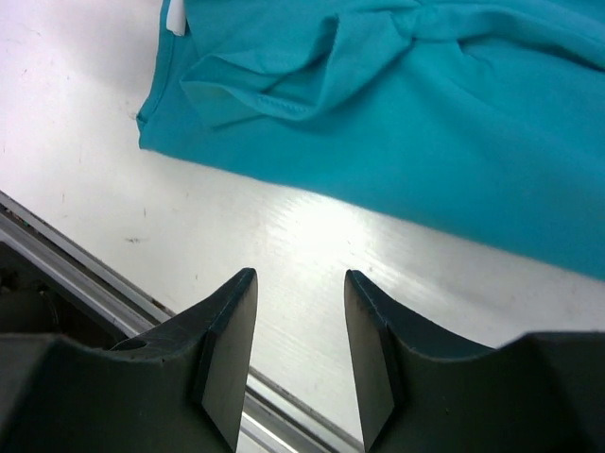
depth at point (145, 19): 296 mm
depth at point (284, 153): 254 mm
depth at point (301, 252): 266 mm
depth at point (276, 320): 280 mm
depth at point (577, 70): 188 mm
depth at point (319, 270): 262 mm
